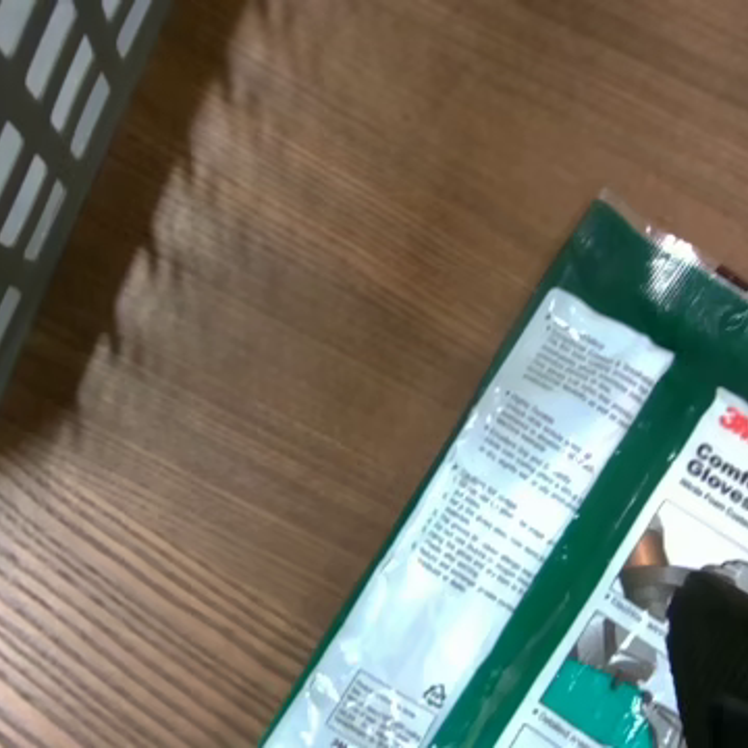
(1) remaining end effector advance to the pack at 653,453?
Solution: 13.6 centimetres
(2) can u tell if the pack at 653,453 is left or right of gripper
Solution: Right
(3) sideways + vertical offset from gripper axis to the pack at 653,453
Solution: 11.9 centimetres to the right / 6.1 centimetres down
